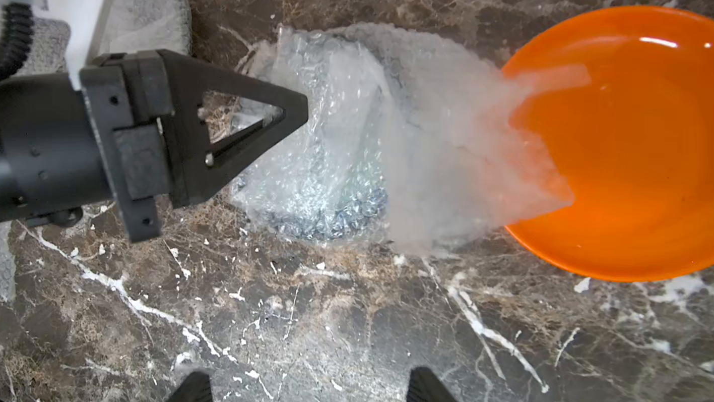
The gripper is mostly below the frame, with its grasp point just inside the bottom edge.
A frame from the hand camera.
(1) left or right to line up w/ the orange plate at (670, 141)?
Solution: Right
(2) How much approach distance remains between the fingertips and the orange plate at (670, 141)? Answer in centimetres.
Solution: 13.5cm
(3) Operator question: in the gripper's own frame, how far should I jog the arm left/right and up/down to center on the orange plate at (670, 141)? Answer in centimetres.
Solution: 21.8cm right; 2.4cm up
